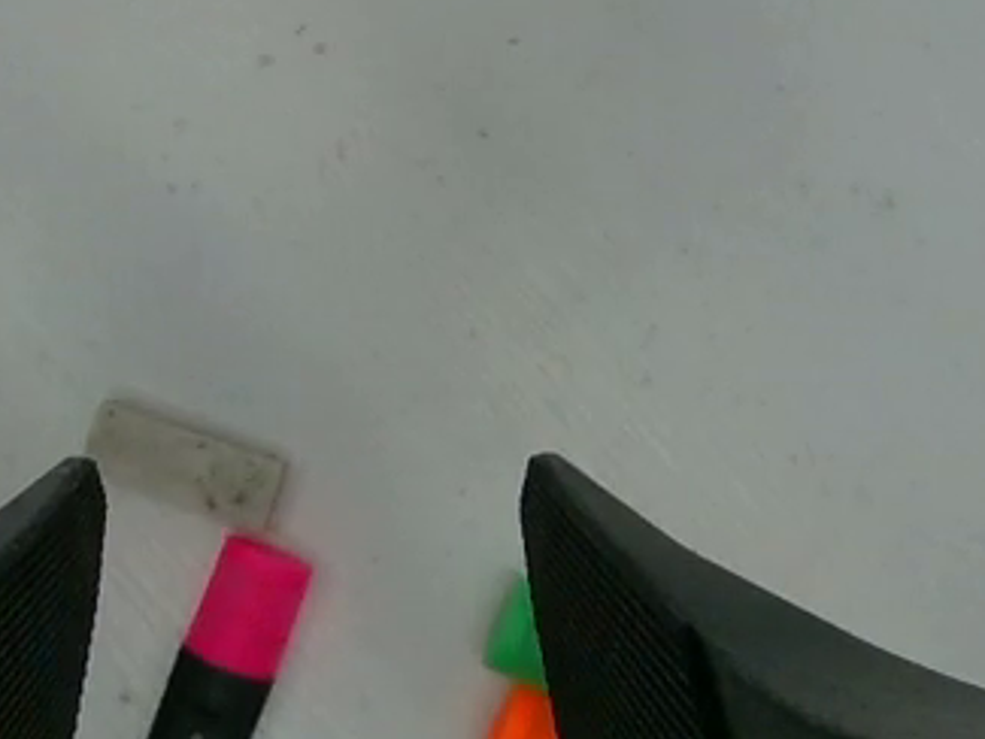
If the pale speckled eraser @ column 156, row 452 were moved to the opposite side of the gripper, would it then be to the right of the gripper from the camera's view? yes
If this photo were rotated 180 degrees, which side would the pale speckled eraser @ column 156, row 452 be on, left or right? right
